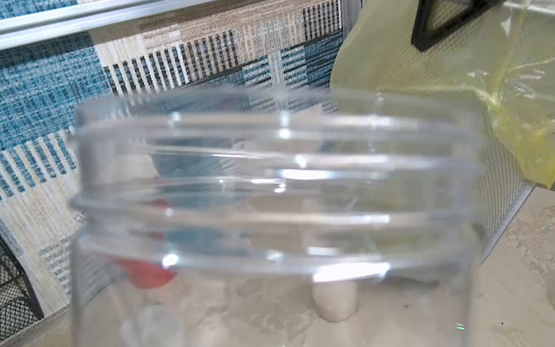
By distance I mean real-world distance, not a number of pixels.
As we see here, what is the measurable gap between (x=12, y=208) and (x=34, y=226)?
0.127ft

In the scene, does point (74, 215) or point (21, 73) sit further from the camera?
point (74, 215)

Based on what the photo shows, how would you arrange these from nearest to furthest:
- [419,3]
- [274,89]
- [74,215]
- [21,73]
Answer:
[419,3]
[21,73]
[74,215]
[274,89]

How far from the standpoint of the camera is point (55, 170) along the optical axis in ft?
1.90

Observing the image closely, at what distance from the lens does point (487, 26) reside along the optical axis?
0.29 meters

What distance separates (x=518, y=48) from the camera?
28.6cm

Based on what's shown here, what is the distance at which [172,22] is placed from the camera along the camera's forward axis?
63.9 cm

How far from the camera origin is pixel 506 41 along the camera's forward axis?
11.28 inches

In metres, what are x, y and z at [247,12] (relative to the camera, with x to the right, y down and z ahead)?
(-0.054, -0.281, 0.722)

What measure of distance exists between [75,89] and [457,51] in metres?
0.53

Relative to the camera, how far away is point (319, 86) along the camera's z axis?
2.935 ft

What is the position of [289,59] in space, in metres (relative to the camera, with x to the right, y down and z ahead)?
(0.029, -0.230, 0.816)

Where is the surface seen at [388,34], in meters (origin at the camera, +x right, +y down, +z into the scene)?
(0.105, -0.119, 0.342)

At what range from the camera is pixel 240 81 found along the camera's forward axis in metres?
0.75

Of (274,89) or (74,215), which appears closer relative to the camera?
(74,215)

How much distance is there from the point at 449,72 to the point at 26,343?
0.63 m

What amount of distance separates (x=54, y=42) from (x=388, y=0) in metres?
0.46

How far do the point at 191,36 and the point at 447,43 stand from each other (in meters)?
0.48

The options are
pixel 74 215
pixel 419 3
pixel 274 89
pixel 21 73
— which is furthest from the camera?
pixel 274 89

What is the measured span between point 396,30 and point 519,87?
0.12m

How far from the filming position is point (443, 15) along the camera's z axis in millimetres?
298

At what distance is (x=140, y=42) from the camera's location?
0.61 meters
